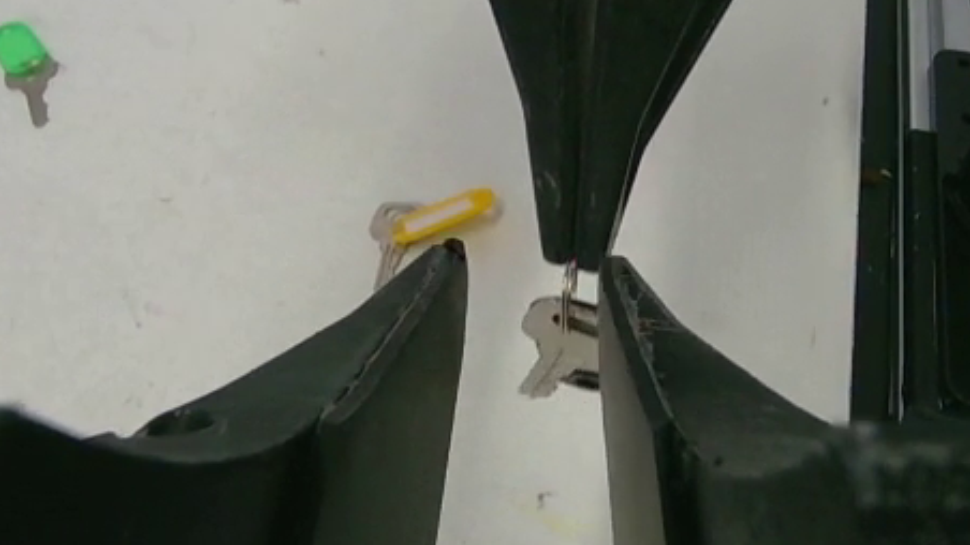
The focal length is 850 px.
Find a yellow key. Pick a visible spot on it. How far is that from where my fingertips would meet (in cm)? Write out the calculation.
Where the fingertips would meet: at (527, 270), depth: about 14.9 cm
Yellow key: at (471, 204), depth: about 37.0 cm
Forward = object depth - fingertip depth = 37.0 - 14.9 = 22.1 cm
Right of the fingertips: about -3.2 cm
Down from the fingertips: about -0.3 cm
Total distance = sqrt(forward^2 + right^2 + down^2) = sqrt(22.1^2 + (-3.2)^2 + (-0.3)^2) = 22.3 cm
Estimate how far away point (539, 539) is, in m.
0.298
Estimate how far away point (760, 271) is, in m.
0.366
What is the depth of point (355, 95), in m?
0.431
